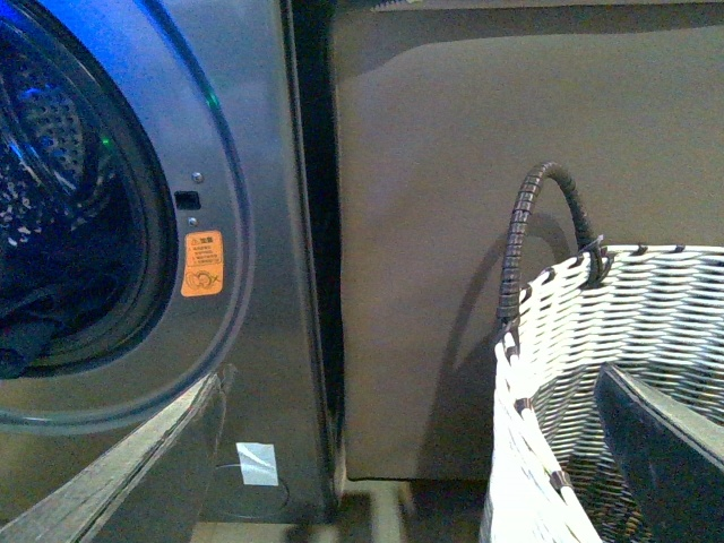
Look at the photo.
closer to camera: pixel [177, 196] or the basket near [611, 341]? pixel [177, 196]
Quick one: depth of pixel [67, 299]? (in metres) ~0.440 m
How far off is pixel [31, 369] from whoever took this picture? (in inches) ~18.6 in
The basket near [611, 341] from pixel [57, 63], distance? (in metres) ~0.493 m
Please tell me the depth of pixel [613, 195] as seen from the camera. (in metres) ~0.355 m
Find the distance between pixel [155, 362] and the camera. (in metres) ~0.449 m
